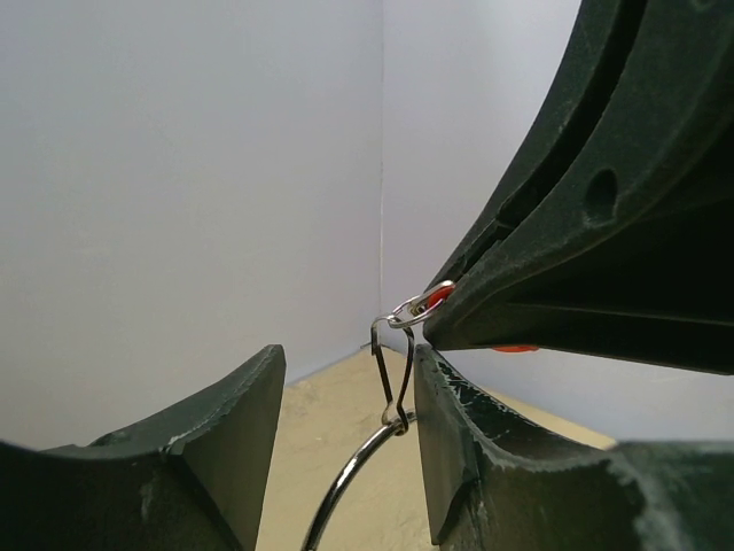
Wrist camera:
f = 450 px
Find the distance between the spot at <312, 482> and the camera. [inches] Tell me briefly.
=> The depth of the spot at <312, 482> is 22.1 in.
Which is closer: the spot at <225, 417>, the spot at <106, 171>? Use a full sentence.
=> Looking at the spot at <225, 417> and the spot at <106, 171>, what sits nearer the lens is the spot at <225, 417>.
What's the camera-distance offset of the spot at <334, 216> beyond the spot at <301, 460> (inches)? Use a full sentence.
=> The distance from the camera to the spot at <334, 216> exceeds that to the spot at <301, 460> by 8.8 in.
From where this photo was taken, how far away is the spot at <181, 48> (inches)? Use a full sentence.
=> In this image, the depth of the spot at <181, 48> is roughly 22.3 in.
Distance of the spot at <278, 380> from the lens (inches)? Use a full sentence.
=> The camera sees the spot at <278, 380> at a depth of 5.3 in.
